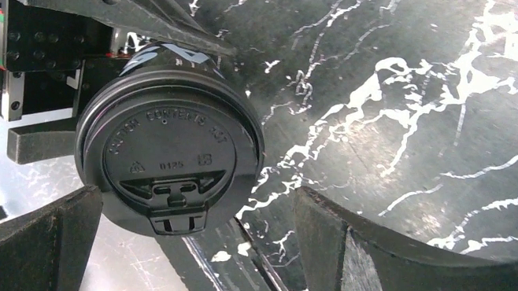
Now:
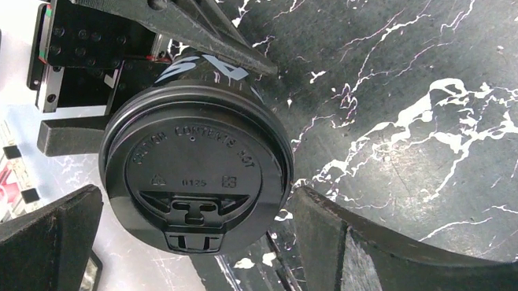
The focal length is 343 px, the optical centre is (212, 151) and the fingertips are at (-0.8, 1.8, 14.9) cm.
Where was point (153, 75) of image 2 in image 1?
[115, 72]
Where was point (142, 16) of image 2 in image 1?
[98, 12]
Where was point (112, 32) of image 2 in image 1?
[68, 33]
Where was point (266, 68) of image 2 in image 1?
[225, 50]
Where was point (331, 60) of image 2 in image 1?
[283, 49]
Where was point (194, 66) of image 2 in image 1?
[156, 55]
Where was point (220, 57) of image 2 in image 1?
[179, 44]
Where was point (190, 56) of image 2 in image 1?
[150, 46]
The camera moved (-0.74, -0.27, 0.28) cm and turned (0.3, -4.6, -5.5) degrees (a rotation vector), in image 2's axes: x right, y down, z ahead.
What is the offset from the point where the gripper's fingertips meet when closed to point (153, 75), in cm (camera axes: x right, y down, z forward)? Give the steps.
Same point in image 1: (115, 72)
Lens distortion: small
With the camera's turn undone = (115, 72) rotated by (-0.3, 4.6, 5.5) degrees = (152, 68)
Disparity in y = 68 − 75 = -7 px, too small to triangulate
Depth by eye ≈ 24.6 cm
Right of the camera = (x − centre x) × depth ÷ focal length = (153 − 212) × 24.6 ÷ 343 = -4.2 cm
Down from the camera = (y − centre y) × depth ÷ focal length = (75 − 151) × 24.6 ÷ 343 = -5.5 cm
Offset = (right, down, depth) − fingertips = (-4.2, -5.5, 24.6) − (-0.8, 1.8, 14.9) = (-3.4, -7.3, 9.7) cm
Between the fingers? no
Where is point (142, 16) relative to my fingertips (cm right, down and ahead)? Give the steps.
Same point in image 1: (98, 12)
Lens distortion: small
With the camera's turn undone = (98, 12) rotated by (-0.3, 4.6, 5.5) degrees = (141, 8)
Disparity in y = 8 − 16 = -8 px, too small to triangulate
Depth by eye ≈ 18.2 cm
Right of the camera = (x − centre x) × depth ÷ focal length = (142 − 212) × 18.2 ÷ 343 = -3.7 cm
Down from the camera = (y − centre y) × depth ÷ focal length = (16 − 151) × 18.2 ÷ 343 = -7.2 cm
Offset = (right, down, depth) − fingertips = (-3.7, -7.2, 18.2) − (-0.8, 1.8, 14.9) = (-2.9, -9.0, 3.3) cm
Between the fingers? no
